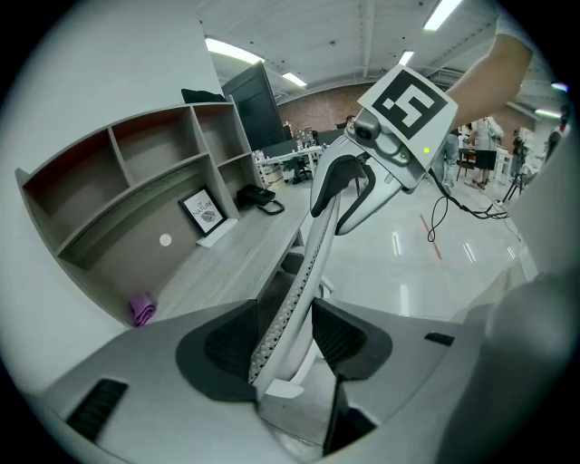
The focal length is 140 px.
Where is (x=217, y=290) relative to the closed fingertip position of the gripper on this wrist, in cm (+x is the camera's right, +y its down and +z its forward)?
(-19.6, 10.7, 22.3)

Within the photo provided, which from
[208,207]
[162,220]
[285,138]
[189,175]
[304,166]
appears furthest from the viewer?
[304,166]

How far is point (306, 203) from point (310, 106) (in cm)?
529.1

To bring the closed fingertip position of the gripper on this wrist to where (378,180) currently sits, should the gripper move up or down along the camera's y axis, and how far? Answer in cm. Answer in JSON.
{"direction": "up", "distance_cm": 10.8}

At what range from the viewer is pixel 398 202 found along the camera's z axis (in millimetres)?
1579

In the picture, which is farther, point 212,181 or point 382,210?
point 382,210

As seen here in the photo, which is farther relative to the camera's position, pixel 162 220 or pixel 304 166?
pixel 304 166

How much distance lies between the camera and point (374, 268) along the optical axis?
1002mm

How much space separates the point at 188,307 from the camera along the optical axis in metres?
0.30

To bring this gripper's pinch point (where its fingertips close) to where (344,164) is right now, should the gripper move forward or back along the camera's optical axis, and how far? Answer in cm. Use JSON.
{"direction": "forward", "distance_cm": 5.0}

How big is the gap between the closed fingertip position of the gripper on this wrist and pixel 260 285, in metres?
0.23

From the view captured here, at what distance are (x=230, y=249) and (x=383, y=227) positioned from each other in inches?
60.15

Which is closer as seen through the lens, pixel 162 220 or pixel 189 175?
pixel 162 220

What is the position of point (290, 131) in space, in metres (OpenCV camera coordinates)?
(0.065, -1.854, 2.197)

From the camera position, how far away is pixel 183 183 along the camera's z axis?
0.49 m

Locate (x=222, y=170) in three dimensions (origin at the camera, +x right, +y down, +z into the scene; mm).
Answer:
(-341, -323, 648)

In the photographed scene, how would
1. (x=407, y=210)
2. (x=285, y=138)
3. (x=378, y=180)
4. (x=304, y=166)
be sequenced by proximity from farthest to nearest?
(x=304, y=166) > (x=407, y=210) > (x=285, y=138) > (x=378, y=180)

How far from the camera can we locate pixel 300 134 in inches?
88.48

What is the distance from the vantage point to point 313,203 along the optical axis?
179 millimetres

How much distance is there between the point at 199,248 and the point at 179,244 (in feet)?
0.29

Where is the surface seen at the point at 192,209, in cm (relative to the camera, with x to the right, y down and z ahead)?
(-41.4, -9.6, 52.6)

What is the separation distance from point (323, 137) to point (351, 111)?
125.31 inches

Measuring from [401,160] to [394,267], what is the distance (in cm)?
119.9

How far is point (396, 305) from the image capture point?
2.364ft

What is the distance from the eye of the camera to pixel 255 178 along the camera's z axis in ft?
2.53

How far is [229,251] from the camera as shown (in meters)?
0.47

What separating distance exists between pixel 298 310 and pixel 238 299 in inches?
10.61
